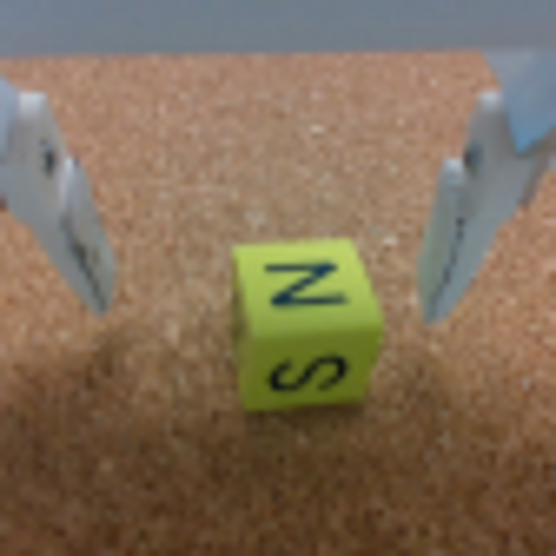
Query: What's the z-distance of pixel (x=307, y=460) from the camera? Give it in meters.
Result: 0.183 meters from the camera.
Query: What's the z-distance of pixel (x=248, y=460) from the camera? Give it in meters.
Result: 0.181 meters from the camera.
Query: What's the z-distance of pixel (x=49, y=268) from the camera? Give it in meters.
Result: 0.222 meters from the camera.
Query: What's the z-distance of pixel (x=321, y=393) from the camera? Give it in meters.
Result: 0.189 meters from the camera.
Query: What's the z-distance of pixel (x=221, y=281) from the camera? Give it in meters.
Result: 0.226 meters from the camera.
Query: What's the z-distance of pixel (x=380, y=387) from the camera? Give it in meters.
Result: 0.202 meters from the camera.
